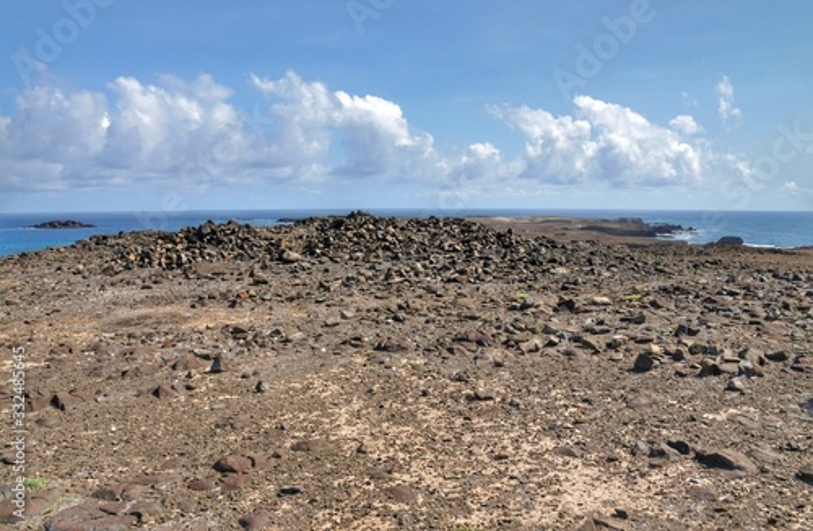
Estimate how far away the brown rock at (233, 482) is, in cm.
584.4
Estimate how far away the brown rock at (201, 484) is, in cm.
578.1
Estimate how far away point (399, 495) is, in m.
5.566
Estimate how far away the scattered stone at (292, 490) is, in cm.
566.8
